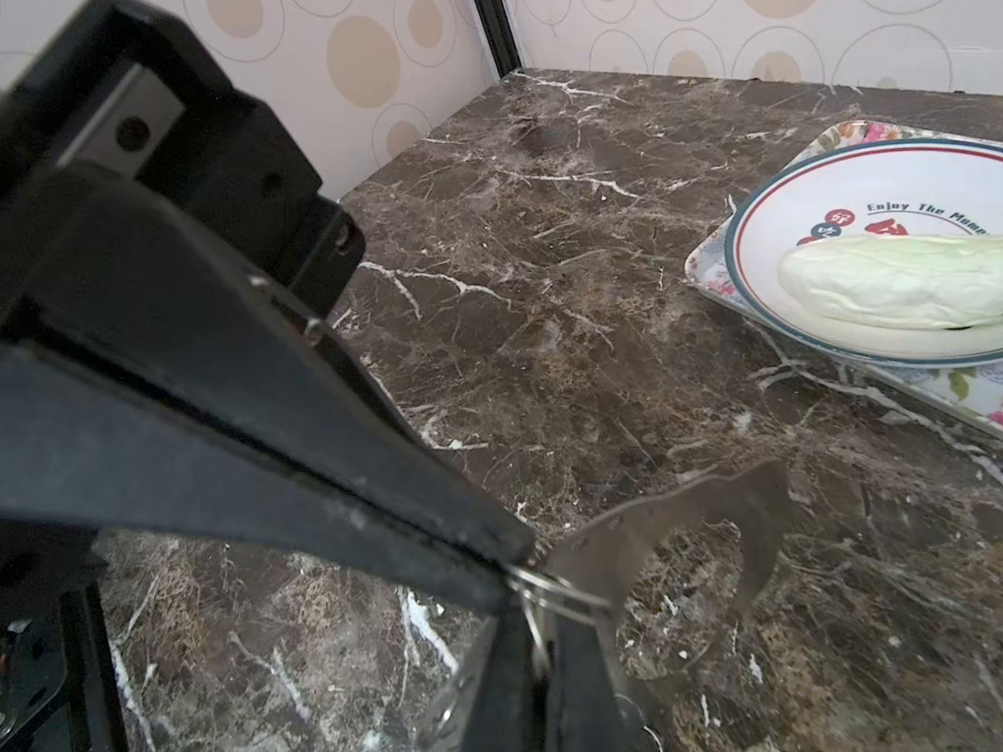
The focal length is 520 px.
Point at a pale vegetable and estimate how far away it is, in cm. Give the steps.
Pixel: (904, 282)
Opposite edges: (928, 328), (929, 236)
Size in the image = sqrt((929 - 928)^2 + (328 - 236)^2) = 92 px
Real size ≈ 4.5 cm
Distance = focal length * real size / size in the image = 520 * 4.5 / 92 = 25.4 cm
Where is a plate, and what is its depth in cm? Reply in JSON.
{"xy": [904, 185], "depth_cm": 36.0}
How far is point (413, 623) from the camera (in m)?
0.281
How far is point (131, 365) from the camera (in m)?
0.073
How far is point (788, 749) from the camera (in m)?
0.202
